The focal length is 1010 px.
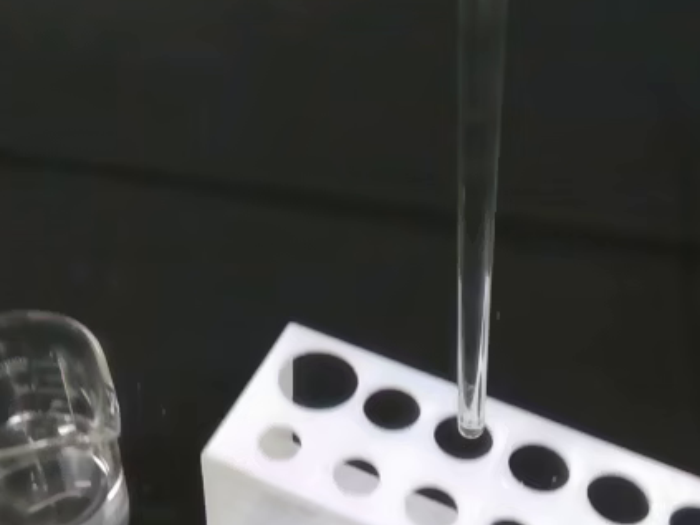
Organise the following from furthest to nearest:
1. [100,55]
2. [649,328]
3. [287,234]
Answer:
1. [100,55]
2. [287,234]
3. [649,328]

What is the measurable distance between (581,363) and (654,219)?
126 millimetres

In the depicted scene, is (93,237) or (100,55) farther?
(100,55)

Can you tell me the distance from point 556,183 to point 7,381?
34.6 cm

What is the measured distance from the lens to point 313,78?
0.676 meters

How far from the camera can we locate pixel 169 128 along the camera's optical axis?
0.632m

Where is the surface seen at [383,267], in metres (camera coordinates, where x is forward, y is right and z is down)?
(0.554, 0.018, 0.003)

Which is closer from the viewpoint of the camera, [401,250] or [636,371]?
[636,371]

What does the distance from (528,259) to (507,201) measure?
0.162 feet

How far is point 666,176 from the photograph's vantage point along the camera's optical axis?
620 millimetres

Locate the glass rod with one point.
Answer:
(477, 171)

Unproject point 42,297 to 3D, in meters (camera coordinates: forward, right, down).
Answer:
(0.526, -0.160, 0.018)

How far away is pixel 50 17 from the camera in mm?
714

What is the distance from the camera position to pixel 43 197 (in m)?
0.581

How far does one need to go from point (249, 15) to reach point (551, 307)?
1.089ft

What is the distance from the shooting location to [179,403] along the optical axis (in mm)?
483

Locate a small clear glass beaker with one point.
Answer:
(23, 444)

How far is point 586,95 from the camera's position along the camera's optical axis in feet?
2.220

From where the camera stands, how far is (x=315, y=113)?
0.650 m
